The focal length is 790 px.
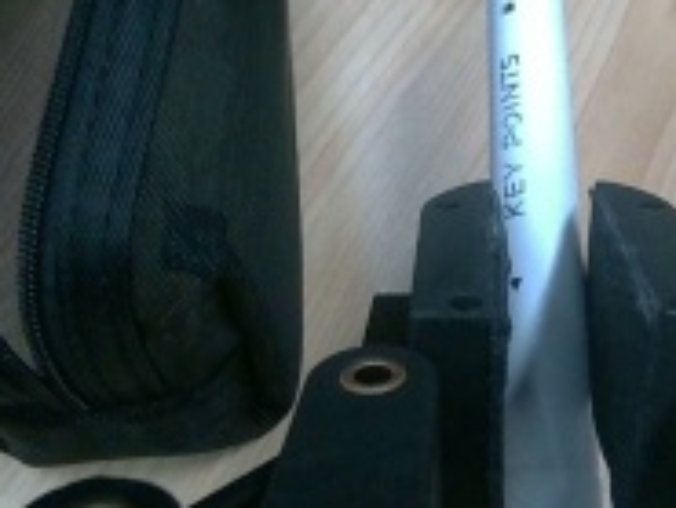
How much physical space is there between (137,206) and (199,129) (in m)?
0.015

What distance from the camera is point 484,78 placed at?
19.2cm

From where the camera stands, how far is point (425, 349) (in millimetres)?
79

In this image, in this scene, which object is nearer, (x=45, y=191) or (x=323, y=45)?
(x=45, y=191)

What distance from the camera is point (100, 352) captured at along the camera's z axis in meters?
0.117

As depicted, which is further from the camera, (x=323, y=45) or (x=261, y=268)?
(x=323, y=45)

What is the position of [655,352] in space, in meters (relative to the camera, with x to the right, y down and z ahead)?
(0.031, 0.010, 0.074)

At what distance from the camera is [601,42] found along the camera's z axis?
192 millimetres

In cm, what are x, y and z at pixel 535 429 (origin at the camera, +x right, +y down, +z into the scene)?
(2.4, 2.1, 9.3)

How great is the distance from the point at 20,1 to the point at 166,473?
130mm

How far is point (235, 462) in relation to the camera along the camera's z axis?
15.4cm

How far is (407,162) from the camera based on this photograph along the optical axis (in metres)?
0.184

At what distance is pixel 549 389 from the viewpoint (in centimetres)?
9.4

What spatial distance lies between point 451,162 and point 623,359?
0.105 meters

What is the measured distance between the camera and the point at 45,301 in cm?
11.3

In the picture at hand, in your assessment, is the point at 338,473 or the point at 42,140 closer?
the point at 338,473

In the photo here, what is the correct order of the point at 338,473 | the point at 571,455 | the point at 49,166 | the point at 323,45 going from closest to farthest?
the point at 338,473 < the point at 571,455 < the point at 49,166 < the point at 323,45

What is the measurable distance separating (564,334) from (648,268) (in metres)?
0.019

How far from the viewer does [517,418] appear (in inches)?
3.70

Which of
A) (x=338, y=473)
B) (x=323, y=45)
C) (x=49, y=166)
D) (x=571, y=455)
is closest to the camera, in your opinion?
(x=338, y=473)

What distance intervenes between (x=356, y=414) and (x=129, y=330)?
53 mm

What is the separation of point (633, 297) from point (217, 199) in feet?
0.199

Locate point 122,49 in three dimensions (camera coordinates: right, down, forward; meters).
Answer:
(-0.030, -0.029, 0.117)
